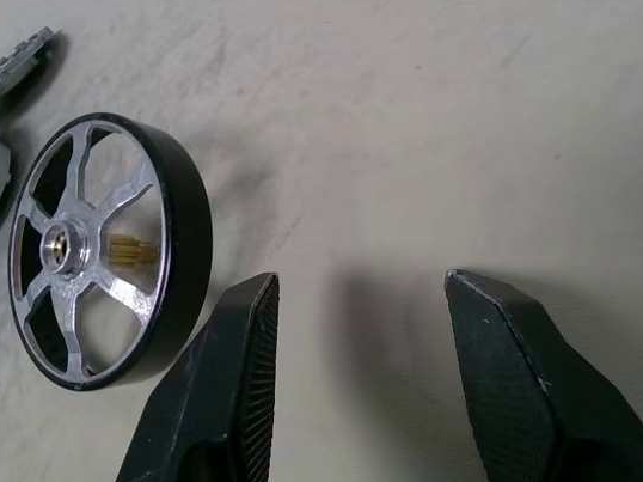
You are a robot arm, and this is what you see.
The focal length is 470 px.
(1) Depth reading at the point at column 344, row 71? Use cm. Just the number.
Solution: 14.8
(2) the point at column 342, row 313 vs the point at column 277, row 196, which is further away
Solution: point at column 277, row 196
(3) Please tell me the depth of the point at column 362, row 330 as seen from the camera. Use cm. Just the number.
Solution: 11.4
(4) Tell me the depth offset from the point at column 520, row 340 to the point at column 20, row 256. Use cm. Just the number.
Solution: 8.0
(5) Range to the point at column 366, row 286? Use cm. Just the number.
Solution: 11.7
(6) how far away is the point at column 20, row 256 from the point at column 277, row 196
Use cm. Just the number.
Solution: 8.8
